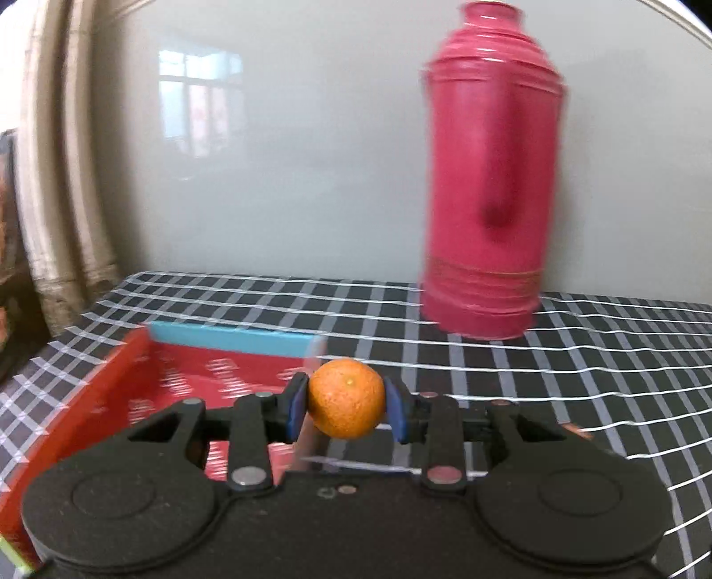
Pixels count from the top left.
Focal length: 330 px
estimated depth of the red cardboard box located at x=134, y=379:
0.235 metres
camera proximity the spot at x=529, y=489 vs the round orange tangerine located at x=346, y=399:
the spot at x=529, y=489
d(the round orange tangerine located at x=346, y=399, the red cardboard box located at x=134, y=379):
0.218 metres
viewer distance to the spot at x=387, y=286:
0.446 metres
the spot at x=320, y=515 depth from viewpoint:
0.050 metres
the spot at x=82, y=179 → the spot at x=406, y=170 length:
0.536 metres
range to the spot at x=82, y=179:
0.404 metres
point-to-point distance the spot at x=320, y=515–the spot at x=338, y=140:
0.435 metres
